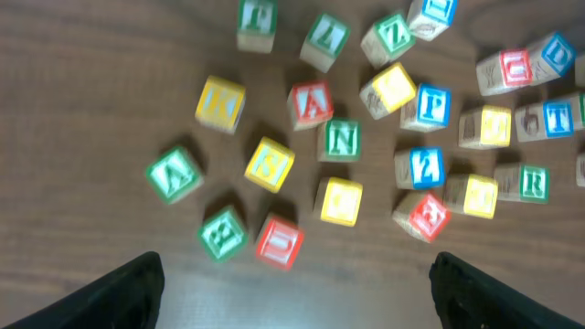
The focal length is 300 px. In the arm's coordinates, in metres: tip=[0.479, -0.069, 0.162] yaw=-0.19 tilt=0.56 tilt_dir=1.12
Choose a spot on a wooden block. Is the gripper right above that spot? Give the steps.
Wooden block: at (272, 158)
Spot straight below the gripper: (262, 221)
Offset right in the image ≈ 0.004 m
Offset up in the image ≈ 0.051 m
Image right, in the arm's axes = (cos(yaw), sin(yaw)) = (cos(-0.19), sin(-0.19)) = (0.982, -0.189)
Image up, in the arm's axes = (-sin(yaw), cos(yaw)) = (0.189, 0.982)
Move = offset right · image right + offset up · image up = 0.004 · (0.982, -0.189) + 0.051 · (0.189, 0.982) = (0.014, 0.049) m
New position = tip + move = (0.479, -0.069) + (0.014, 0.049) = (0.493, -0.020) m
Distance to move = √(0.014² + 0.049²) = 0.051 m
Lined up (within 0.02 m)? 0.051 ≥ 0.02, so no
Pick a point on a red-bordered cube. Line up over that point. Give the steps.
Red-bordered cube: at (281, 234)
Spot straight below the gripper: (262, 221)
Offset right in the image ≈ 0.013 m
Offset up in the image ≈ -0.009 m
Image right, in the arm's axes = (cos(yaw), sin(yaw)) = (cos(-0.19), sin(-0.19)) = (0.982, -0.189)
Image up, in the arm's axes = (-sin(yaw), cos(yaw)) = (0.189, 0.982)
Move = offset right · image right + offset up · image up = 0.013 · (0.982, -0.189) + (-0.009) · (0.189, 0.982) = (0.011, -0.011) m
New position = tip + move = (0.479, -0.069) + (0.011, -0.011) = (0.490, -0.080) m
Distance to move = √(0.011² + (-0.011)²) = 0.016 m
Lined up already (within 0.02 m)? 0.016 < 0.02, so yes
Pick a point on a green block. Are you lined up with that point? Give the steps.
Green block: at (222, 234)
Spot straight below the gripper: (262, 221)
Offset right in the image ≈ -0.032 m
Offset up in the image ≈ -0.008 m
Image right, in the arm's axes = (cos(yaw), sin(yaw)) = (cos(-0.19), sin(-0.19)) = (0.982, -0.189)
Image up, in the arm's axes = (-sin(yaw), cos(yaw)) = (0.189, 0.982)
Move = offset right · image right + offset up · image up = -0.032 · (0.982, -0.189) + (-0.008) · (0.189, 0.982) = (-0.033, -0.002) m
New position = tip + move = (0.479, -0.069) + (-0.033, -0.002) = (0.446, -0.071) m
Distance to move = √((-0.033)² + (-0.002)²) = 0.033 m
Lined up (within 0.02 m)? 0.033 ≥ 0.02, so no
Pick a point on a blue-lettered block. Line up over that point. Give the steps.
Blue-lettered block: at (425, 112)
Spot straight below the gripper: (262, 221)
Offset right in the image ≈ 0.135 m
Offset up in the image ≈ 0.094 m
Image right, in the arm's axes = (cos(yaw), sin(yaw)) = (cos(-0.19), sin(-0.19)) = (0.982, -0.189)
Image up, in the arm's axes = (-sin(yaw), cos(yaw)) = (0.189, 0.982)
Move = offset right · image right + offset up · image up = 0.135 · (0.982, -0.189) + 0.094 · (0.189, 0.982) = (0.150, 0.067) m
New position = tip + move = (0.479, -0.069) + (0.150, 0.067) = (0.629, -0.002) m
Distance to move = √(0.150² + 0.067²) = 0.164 m
Lined up already (within 0.02 m)? 0.164 ≥ 0.02, so no
